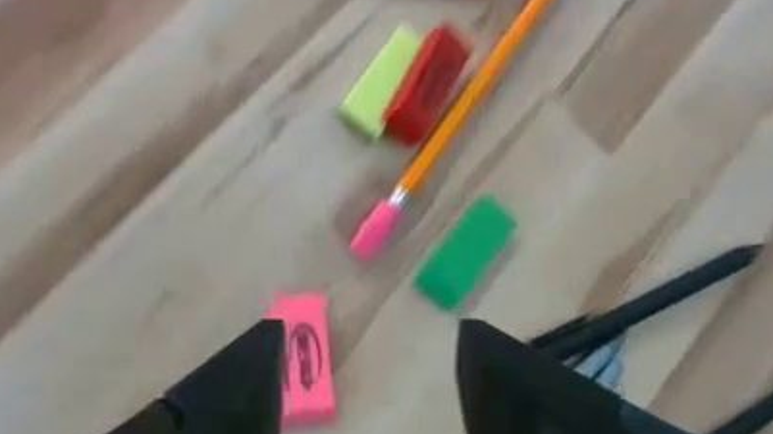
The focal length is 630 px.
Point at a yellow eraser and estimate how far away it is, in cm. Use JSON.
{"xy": [380, 80], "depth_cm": 26.0}
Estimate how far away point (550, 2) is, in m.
0.288
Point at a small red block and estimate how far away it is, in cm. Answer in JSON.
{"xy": [430, 80], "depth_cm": 25.6}
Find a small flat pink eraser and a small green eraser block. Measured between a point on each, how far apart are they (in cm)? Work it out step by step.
Small flat pink eraser: at (303, 355), depth ≈ 24.1 cm
Small green eraser block: at (463, 251), depth ≈ 26.1 cm
Difference across the image ≈ 7.7 cm
Depth difference = 26.1 - 24.1 = 2.0 cm
Distance = √(difference across the image² + depth difference²) = √(7.7² + 2.0²) = 8.0 cm
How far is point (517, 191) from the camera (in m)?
0.275
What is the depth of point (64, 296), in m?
0.227
